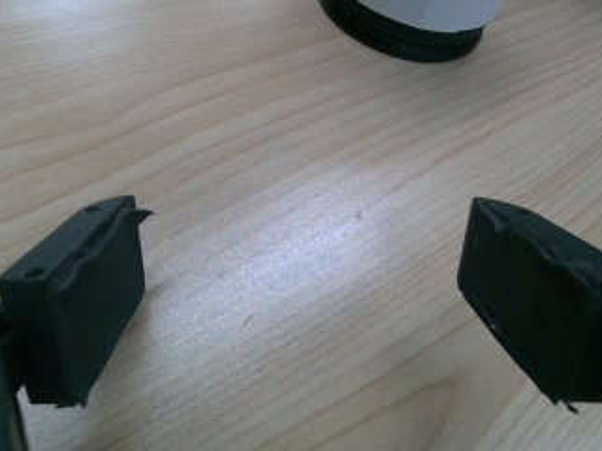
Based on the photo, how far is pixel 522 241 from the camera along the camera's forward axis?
8.0cm

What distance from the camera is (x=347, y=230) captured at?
0.428ft

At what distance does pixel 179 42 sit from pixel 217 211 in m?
0.08

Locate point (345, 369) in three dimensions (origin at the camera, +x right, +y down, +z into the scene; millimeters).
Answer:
(12, 38, 108)

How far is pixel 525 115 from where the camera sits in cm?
18.1

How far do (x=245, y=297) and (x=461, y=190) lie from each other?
8.8cm

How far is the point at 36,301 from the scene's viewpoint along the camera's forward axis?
0.06m

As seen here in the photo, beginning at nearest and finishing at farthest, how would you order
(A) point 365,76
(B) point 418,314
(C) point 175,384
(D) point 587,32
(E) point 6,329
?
(E) point 6,329
(C) point 175,384
(B) point 418,314
(A) point 365,76
(D) point 587,32

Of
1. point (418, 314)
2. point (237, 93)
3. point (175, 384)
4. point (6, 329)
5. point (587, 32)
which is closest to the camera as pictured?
point (6, 329)

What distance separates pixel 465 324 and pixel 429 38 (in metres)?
0.12

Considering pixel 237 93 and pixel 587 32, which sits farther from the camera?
pixel 587 32

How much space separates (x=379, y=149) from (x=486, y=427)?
94mm

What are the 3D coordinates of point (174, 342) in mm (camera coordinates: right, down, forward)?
(-32, 30, 102)

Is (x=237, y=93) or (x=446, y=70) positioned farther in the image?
(x=446, y=70)

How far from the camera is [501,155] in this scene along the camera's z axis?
164mm

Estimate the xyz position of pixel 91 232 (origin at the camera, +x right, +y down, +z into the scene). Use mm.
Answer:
(-39, 1, 74)

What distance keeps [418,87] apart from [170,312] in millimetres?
136

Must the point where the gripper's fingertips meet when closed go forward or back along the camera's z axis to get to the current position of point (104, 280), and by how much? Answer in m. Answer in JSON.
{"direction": "back", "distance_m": 0.036}

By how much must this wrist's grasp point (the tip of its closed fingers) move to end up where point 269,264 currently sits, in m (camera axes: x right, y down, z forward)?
(-0.012, 0.009, 0.007)

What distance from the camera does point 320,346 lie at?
0.11 m

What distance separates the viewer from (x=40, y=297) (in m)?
0.06

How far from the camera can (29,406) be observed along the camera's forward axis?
0.287 ft

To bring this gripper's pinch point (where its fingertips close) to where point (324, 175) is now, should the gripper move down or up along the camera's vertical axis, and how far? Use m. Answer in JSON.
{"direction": "up", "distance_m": 0.019}

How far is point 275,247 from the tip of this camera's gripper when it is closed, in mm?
16

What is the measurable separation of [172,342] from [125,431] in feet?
0.07

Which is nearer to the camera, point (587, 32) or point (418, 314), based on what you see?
point (418, 314)

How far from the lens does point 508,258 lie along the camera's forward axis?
8.4cm
